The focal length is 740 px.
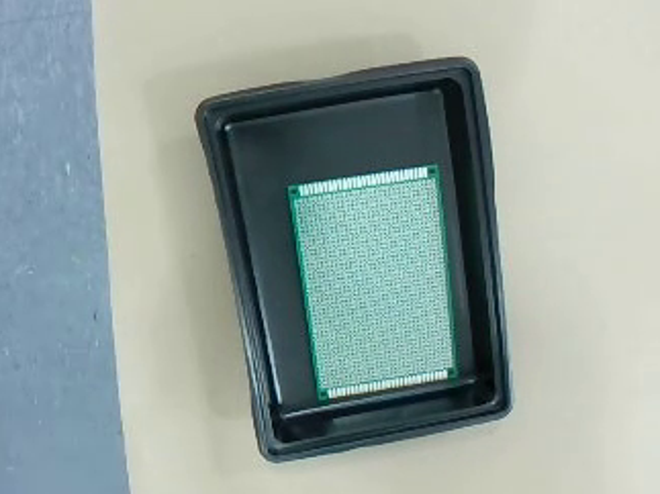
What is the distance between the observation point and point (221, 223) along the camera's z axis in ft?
1.13

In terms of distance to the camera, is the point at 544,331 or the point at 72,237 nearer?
the point at 544,331

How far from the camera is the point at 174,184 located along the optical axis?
0.37 metres

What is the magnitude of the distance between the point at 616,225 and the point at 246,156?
0.21 meters

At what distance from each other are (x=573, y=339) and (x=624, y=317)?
0.119ft

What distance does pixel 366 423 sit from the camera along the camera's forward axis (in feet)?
1.28

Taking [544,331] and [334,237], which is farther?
[544,331]

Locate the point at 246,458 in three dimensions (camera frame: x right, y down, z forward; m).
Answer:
(-0.046, 0.121, 0.407)

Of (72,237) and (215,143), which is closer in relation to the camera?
(215,143)

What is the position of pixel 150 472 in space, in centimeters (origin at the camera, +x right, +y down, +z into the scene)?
(-10.2, 13.0, 40.1)

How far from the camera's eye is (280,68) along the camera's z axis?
36.9 centimetres

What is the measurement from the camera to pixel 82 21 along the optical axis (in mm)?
1176

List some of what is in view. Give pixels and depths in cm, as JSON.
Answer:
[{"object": "smooth tan tabletop", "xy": [587, 62], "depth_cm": 38.8}]

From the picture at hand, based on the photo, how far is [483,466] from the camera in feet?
1.40

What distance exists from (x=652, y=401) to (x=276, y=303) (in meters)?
0.25

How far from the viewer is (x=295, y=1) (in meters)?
0.36

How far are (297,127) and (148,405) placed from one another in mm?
173

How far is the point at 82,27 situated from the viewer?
1177mm
